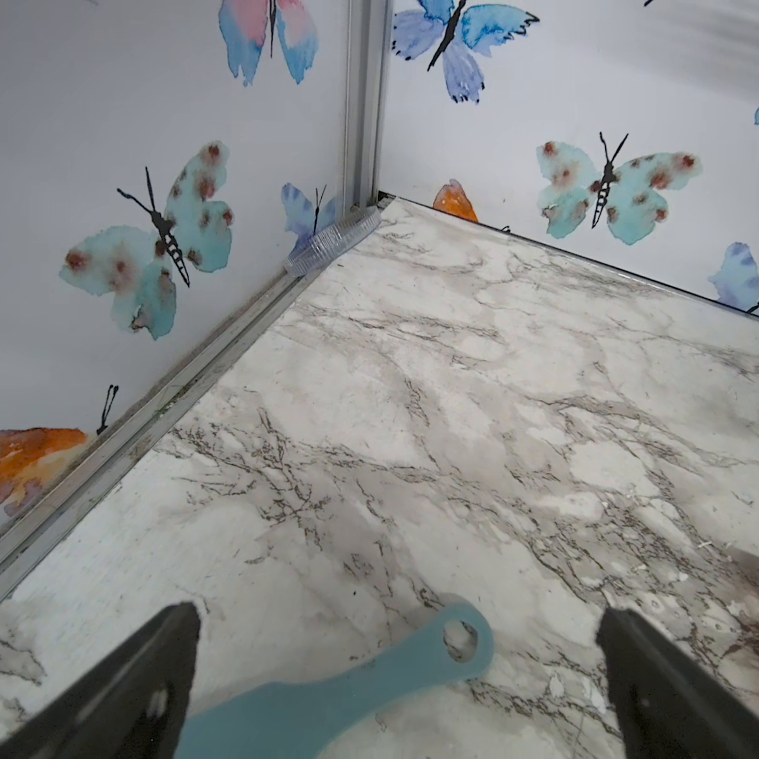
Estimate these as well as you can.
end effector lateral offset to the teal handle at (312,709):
3.7 centimeters to the left
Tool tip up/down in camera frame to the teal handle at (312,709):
down
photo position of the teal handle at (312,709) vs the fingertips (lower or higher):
lower
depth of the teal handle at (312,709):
18.3 centimeters
